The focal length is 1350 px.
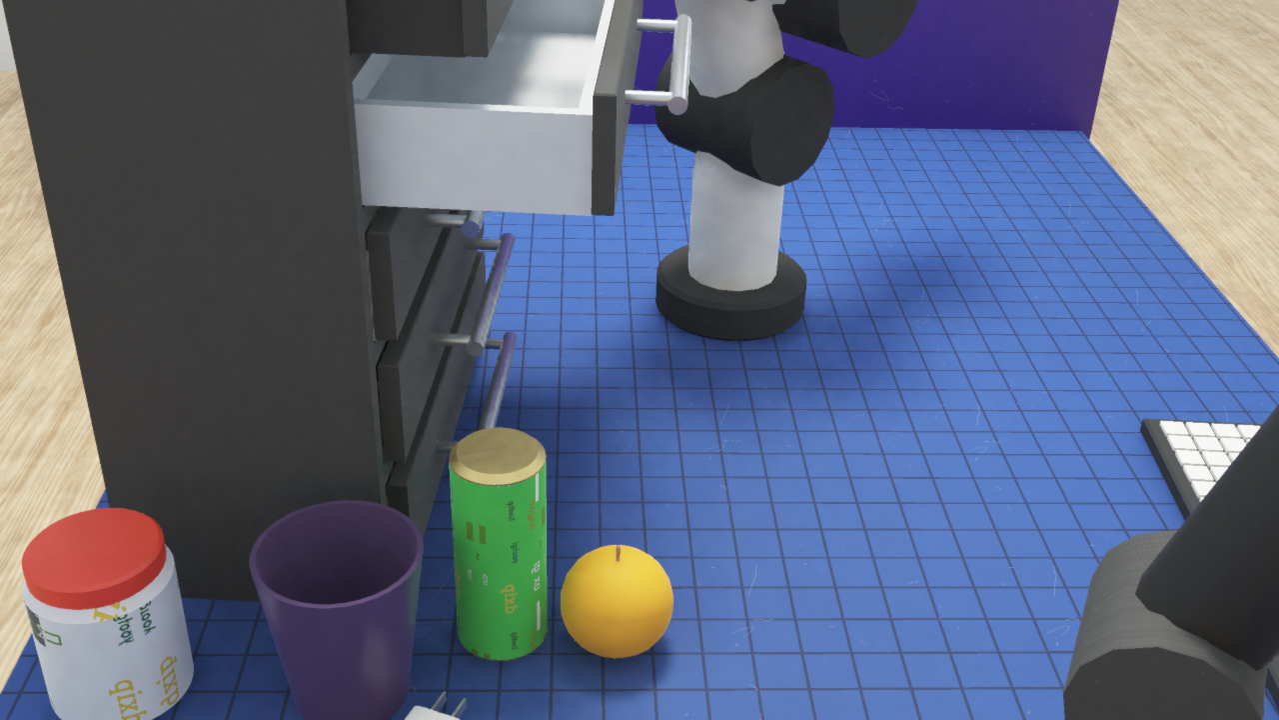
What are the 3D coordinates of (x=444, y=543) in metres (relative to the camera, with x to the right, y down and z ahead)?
(-0.128, 0.120, 0.880)

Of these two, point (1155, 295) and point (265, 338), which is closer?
point (265, 338)

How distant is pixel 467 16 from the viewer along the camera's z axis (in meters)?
0.654

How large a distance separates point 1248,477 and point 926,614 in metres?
0.369

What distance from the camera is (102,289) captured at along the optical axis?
0.719 m

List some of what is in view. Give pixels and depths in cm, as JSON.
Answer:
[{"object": "can", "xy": [500, 542], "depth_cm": 73.8}]

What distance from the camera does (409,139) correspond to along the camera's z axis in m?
0.690

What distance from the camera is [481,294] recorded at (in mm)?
1061

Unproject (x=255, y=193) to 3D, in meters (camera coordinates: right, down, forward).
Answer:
(-0.196, -0.085, 0.686)

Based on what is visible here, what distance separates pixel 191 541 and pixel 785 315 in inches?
20.61

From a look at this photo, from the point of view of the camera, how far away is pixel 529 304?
3.820 ft

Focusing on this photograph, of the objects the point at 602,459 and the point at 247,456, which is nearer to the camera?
the point at 247,456

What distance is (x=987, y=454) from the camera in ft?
3.241

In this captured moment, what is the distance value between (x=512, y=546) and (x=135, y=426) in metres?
0.226

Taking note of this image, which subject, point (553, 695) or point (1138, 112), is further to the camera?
point (1138, 112)

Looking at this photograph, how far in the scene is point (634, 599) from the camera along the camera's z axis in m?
0.760

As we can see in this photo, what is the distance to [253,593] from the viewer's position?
2.699 ft

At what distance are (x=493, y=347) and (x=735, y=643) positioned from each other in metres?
0.316
